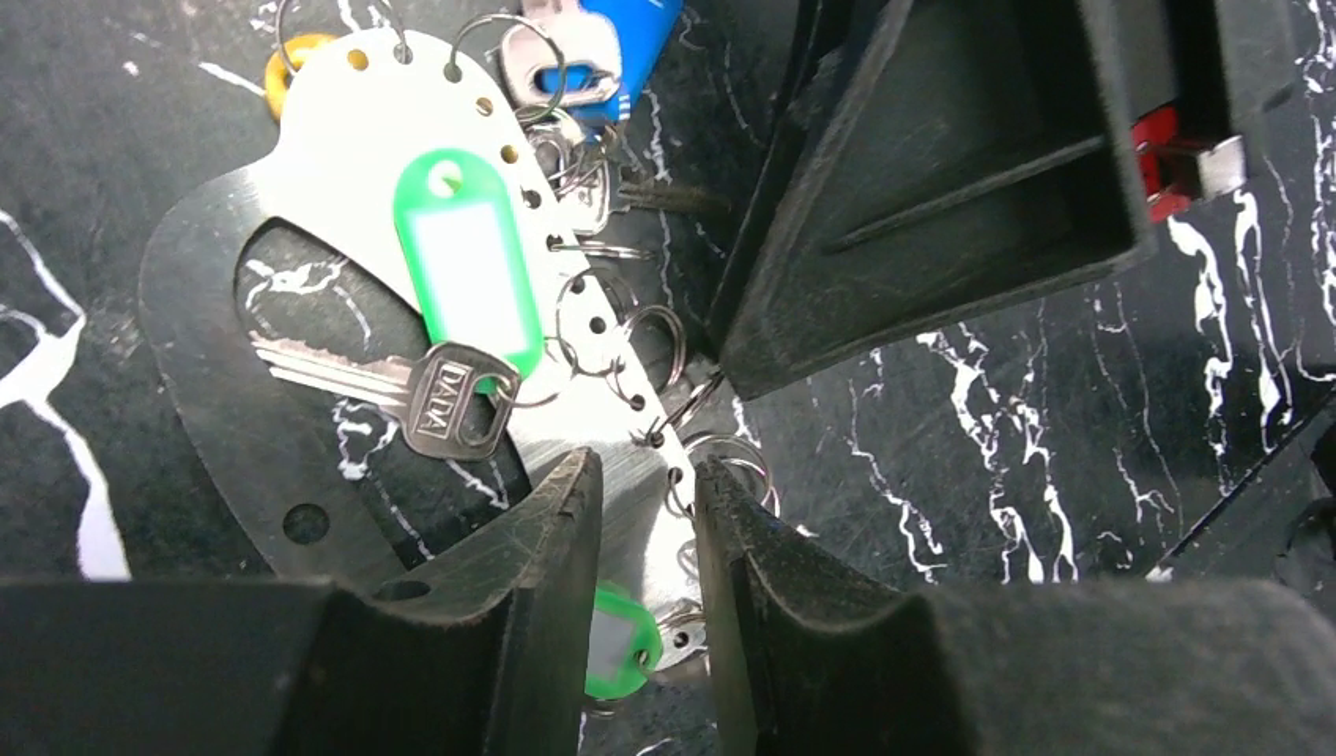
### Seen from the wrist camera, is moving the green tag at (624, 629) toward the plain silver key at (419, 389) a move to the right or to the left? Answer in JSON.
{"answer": "left"}

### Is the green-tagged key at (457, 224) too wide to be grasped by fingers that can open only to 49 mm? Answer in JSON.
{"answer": false}

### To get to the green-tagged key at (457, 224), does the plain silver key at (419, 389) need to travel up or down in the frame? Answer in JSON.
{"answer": "up"}

